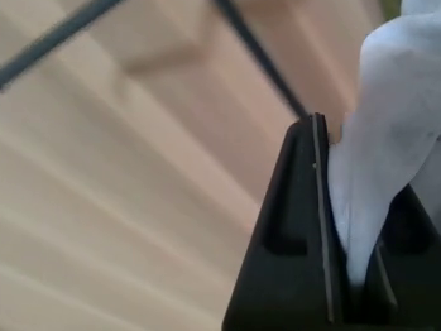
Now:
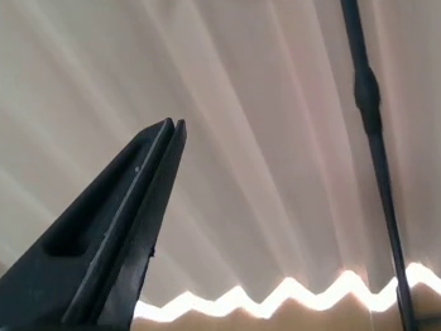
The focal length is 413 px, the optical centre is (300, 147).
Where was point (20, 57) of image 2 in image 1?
[15, 172]
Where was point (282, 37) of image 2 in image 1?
[232, 93]
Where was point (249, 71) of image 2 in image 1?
[215, 128]
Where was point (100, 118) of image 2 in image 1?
[99, 202]
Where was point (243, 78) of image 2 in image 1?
[212, 136]
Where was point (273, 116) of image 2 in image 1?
[250, 159]
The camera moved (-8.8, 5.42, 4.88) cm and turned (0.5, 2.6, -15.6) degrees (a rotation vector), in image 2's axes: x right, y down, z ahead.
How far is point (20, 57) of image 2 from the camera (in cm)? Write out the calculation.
Same point in image 1: (15, 172)
Lens distortion: small
Corrected for the turn = (15, 172) rotated by (-0.5, -2.6, 15.6) degrees = (-10, 94)
Shift in y = 94 - 57 = 37 px
Pixels from centre = 94 - 147 = -53 px
Depth = (focal length * move down - pixels from centre * move ahead) / shift = (413 * 5.42 - (-53) * 4.88) / 37 = (2238.46 - (-258.64)) / 37 = 2497.1 / 37 = 67.5 cm
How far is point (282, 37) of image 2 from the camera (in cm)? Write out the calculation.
Same point in image 1: (232, 93)
Lens distortion: small
Corrected for the turn = (232, 93) rotated by (-0.5, -2.6, 15.6) degrees = (230, 77)
Shift in x = 230 - 282 = -52 px
Pixels from centre = 230 - 300 = -70 px
Depth = (focal length * move right - pixels from centre * move ahead) / shift = (413 * (-8.8) - (-70) * 4.88) / (-52) = (-3634.4 - (-341.6)) / (-52) = -3292.8 / (-52) = 63.3 cm
